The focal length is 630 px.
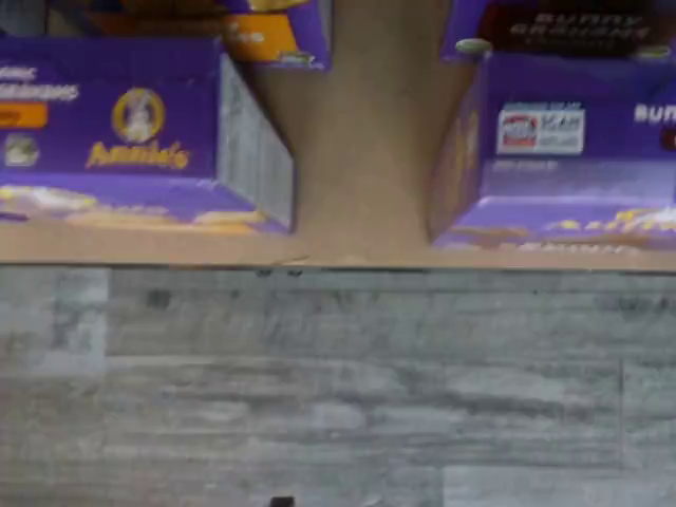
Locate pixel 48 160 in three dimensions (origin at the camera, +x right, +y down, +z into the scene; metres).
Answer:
(-0.094, -0.033, 0.202)

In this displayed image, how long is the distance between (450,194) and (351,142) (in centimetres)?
13.8

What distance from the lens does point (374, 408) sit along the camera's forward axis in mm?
462

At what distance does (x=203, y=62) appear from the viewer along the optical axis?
7.95 inches

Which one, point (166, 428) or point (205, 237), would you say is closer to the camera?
point (205, 237)

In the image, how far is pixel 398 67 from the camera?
400 mm

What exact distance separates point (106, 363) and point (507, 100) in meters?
0.378

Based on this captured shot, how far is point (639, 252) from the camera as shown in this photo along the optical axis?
38.1 cm

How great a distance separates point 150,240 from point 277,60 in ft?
0.447

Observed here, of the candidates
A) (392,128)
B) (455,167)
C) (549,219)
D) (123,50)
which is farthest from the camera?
(392,128)

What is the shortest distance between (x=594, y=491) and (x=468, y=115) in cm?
33.5

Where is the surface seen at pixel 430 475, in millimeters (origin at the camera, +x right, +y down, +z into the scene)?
(60, 151, 457)

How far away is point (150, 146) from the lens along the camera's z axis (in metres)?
0.201

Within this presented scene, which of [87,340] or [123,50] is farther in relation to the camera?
[87,340]

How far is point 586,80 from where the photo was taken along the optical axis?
0.636 ft

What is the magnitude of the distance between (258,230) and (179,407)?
0.599ft

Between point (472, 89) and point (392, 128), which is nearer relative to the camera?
point (472, 89)

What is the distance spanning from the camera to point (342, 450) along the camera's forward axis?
0.461 m

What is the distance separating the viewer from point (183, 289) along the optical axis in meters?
0.472

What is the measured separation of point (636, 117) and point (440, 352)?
29.2cm

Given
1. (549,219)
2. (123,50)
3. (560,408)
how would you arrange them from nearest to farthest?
(123,50) < (549,219) < (560,408)

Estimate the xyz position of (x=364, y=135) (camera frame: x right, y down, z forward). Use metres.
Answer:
(0.011, -0.081, 0.400)

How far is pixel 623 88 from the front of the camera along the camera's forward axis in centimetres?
19.2
